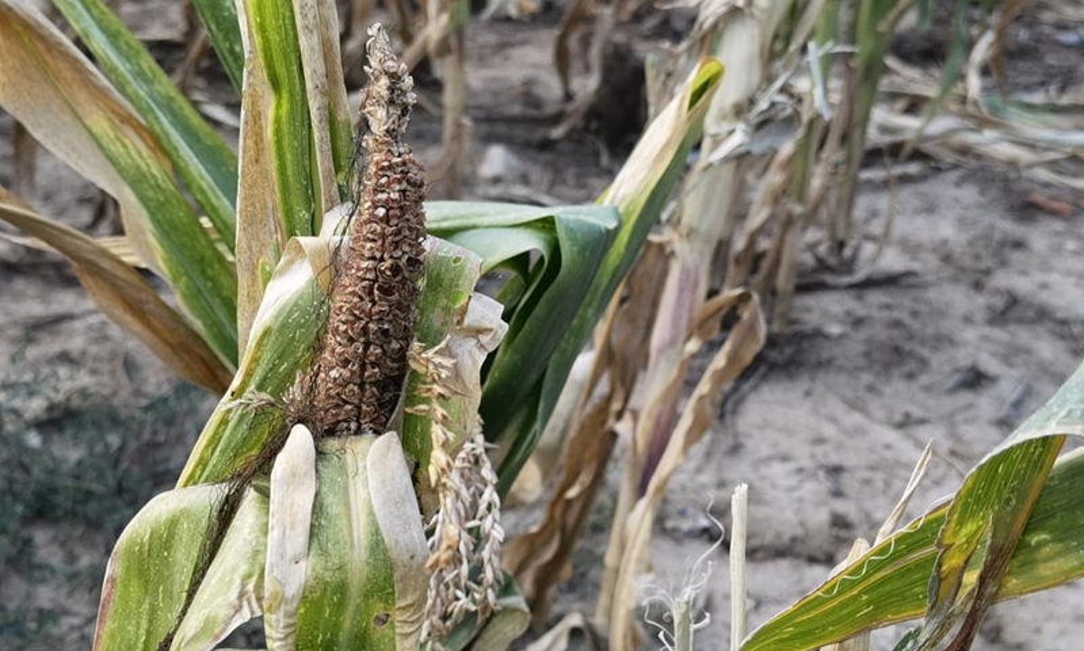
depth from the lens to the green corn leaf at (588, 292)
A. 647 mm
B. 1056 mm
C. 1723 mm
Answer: A
